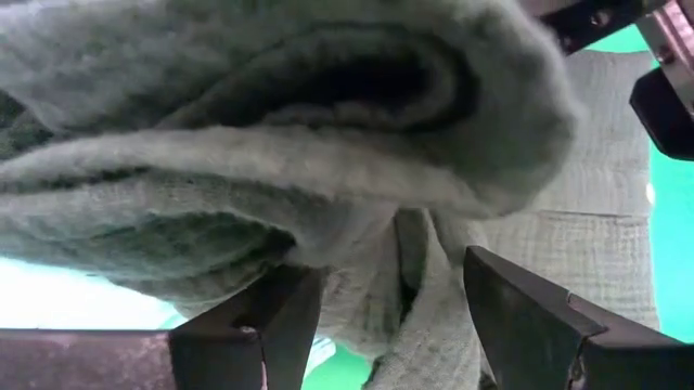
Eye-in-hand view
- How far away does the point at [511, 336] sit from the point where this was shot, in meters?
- Roughly 0.076 m.
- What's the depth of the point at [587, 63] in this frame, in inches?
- It's about 8.1 in away.
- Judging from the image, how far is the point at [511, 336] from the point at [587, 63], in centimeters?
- I get 20.1 cm.
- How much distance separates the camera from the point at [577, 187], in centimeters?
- Approximately 20.3 cm.
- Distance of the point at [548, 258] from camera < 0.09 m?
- No.
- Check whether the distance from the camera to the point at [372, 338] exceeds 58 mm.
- Yes.
